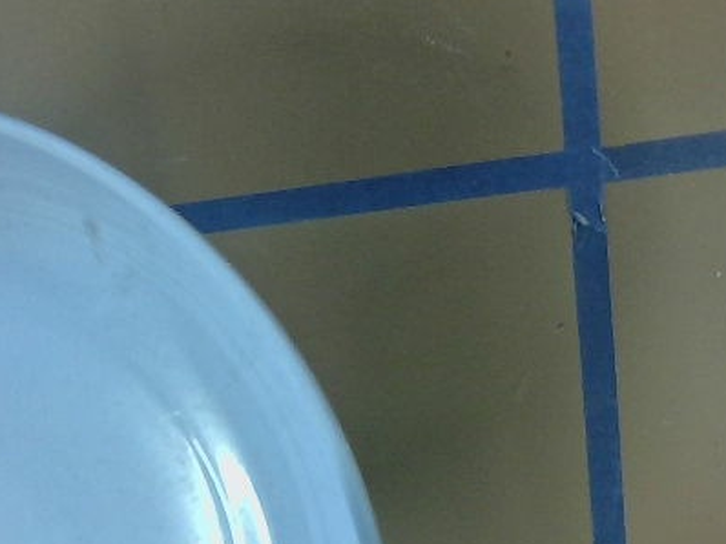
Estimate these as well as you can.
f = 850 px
Tell me which of the point at (292,311) and the point at (329,477) sits nearer to the lens.
=> the point at (329,477)
I'd like the distance from the camera to the point at (51,10). Roughly is fine.
=> 25 cm
Give me the difference in range between the point at (389,517) and the point at (214,362), the first being farther. Roughly is fine.
=> 10 cm
Tell me the distance from the viewpoint to the point at (0,324). Roughly is fine.
=> 17 cm
What is the distance between the point at (327,475) and the point at (51,10), measured point to point? Roughly is fine.
=> 17 cm
How far does the point at (327,475) lie from the point of view of this shot? Roughly is fine.
=> 15 cm
What distance separates the point at (329,477) from the point at (214,362)? Roughly is fine.
=> 3 cm
Please determine how far apart the point at (0,324) and the point at (389,517) are. Roughly is fine.
=> 14 cm
